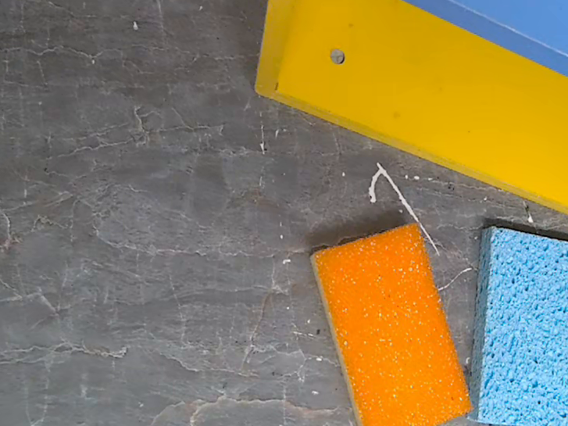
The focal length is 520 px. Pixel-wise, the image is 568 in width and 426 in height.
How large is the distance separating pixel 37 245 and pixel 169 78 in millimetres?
116

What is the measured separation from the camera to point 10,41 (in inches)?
13.21

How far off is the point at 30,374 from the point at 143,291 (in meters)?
0.067

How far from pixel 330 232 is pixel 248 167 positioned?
2.47 inches

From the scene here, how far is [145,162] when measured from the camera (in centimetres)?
32.9

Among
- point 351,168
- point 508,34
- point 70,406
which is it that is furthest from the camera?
point 351,168

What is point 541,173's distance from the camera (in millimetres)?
348

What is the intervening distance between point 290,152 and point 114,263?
12.0cm

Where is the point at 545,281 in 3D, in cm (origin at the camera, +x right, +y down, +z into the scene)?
(17.7, 4.3, 32.8)

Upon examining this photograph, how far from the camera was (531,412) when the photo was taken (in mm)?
308

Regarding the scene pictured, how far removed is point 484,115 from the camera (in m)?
0.350

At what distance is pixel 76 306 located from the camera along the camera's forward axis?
0.308 meters

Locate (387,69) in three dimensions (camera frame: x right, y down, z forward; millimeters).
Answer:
(71, -88, 348)

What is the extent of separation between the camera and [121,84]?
0.337 m

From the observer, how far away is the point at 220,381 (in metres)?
0.307

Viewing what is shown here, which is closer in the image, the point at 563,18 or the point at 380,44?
the point at 563,18

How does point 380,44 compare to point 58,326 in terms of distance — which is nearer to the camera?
point 58,326

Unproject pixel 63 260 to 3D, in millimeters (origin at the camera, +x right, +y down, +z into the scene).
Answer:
(-117, 26, 313)

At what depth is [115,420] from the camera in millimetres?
298

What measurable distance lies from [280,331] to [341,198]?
8.7cm

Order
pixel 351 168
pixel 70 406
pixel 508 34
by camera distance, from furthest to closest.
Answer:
pixel 351 168 > pixel 70 406 > pixel 508 34

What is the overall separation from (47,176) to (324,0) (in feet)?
0.637

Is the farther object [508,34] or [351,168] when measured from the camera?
[351,168]
